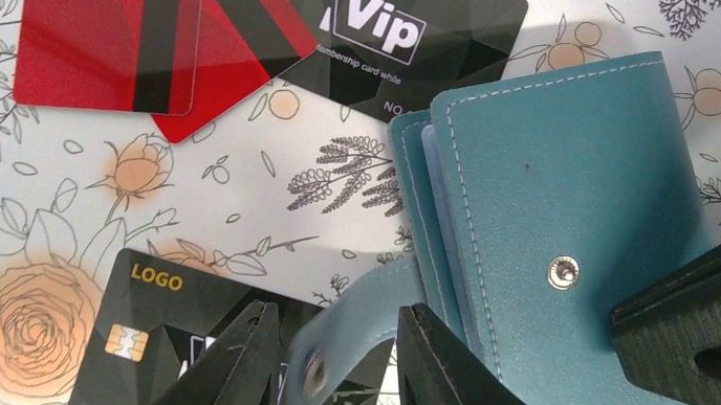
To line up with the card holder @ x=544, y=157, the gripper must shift right.
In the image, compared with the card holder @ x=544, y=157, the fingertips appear lower.
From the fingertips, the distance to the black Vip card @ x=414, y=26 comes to 9.2 centimeters.
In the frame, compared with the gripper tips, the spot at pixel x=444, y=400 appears lower.
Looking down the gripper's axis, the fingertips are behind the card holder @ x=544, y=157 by 3.5 centimeters.
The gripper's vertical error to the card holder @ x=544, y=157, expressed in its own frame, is 2.4 centimeters up.
